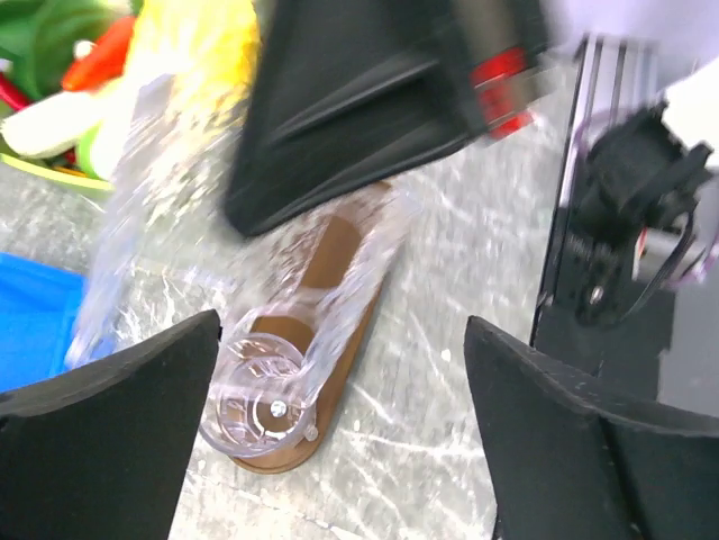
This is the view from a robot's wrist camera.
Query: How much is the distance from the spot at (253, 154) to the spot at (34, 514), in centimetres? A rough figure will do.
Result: 10 cm
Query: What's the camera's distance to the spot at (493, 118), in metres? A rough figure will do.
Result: 0.11 m
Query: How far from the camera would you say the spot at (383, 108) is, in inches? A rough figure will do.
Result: 5 in
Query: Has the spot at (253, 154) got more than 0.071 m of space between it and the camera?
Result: Yes
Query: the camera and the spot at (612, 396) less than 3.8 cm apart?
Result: No
